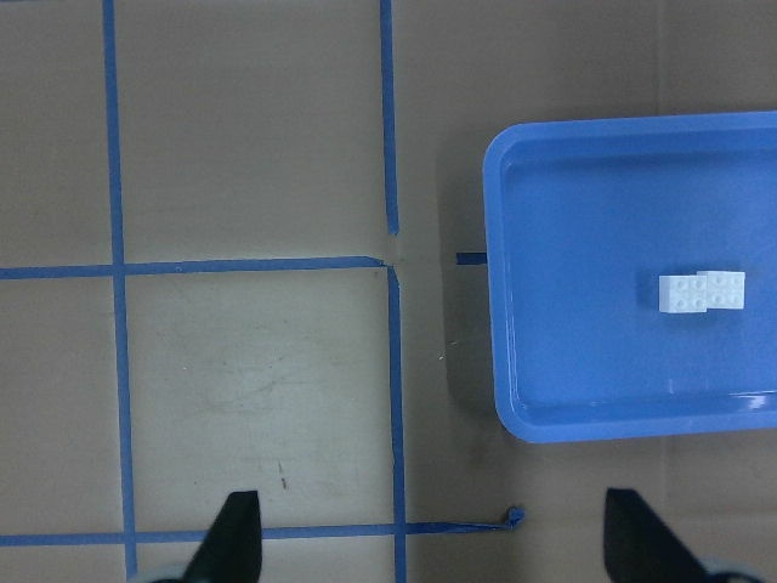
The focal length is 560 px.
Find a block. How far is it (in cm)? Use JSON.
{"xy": [681, 292], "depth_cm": 48.1}
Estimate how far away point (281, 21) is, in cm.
49.0
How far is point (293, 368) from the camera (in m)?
0.50
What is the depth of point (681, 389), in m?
0.50
